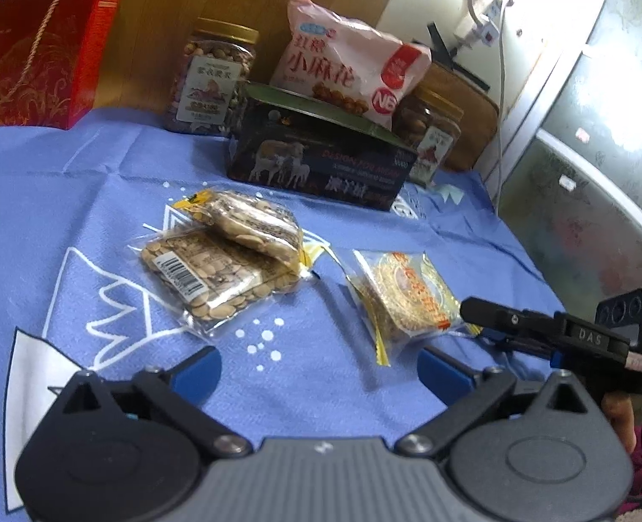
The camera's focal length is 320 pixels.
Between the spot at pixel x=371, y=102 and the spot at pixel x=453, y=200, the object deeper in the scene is the spot at pixel x=453, y=200.
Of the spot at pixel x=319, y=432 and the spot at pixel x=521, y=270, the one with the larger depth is the spot at pixel x=521, y=270.
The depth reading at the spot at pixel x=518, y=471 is 39 millimetres.
